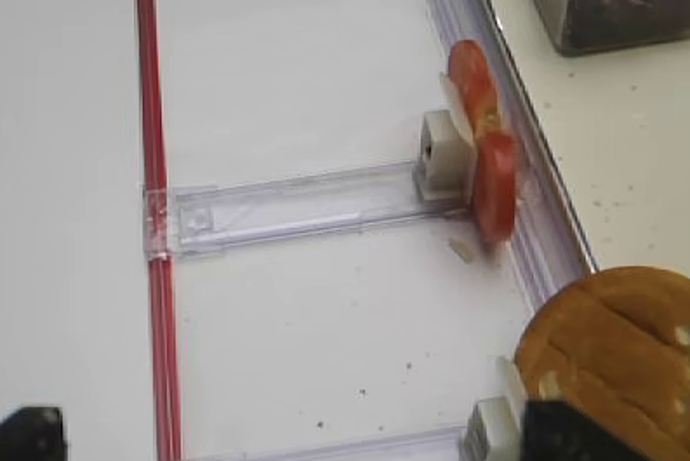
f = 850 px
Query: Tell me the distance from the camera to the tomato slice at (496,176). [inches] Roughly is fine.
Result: That's 14 inches.
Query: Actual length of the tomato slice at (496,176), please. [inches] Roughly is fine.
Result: It's about 2 inches long.
